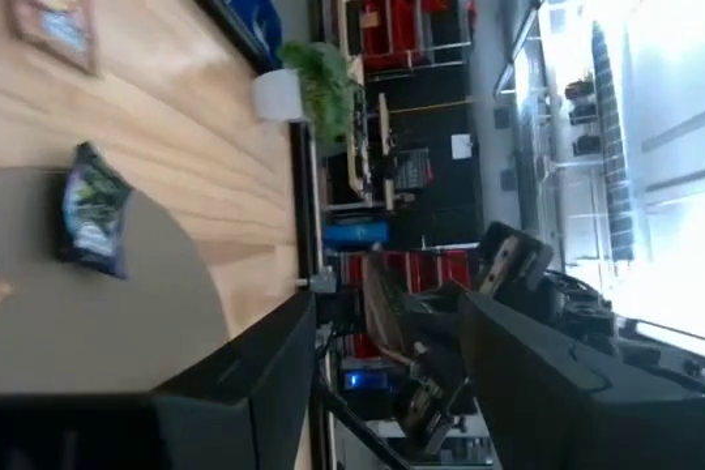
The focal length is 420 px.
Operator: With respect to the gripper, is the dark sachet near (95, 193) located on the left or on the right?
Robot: Left.
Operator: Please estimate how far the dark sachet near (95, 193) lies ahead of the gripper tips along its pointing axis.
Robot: 16.0 cm.
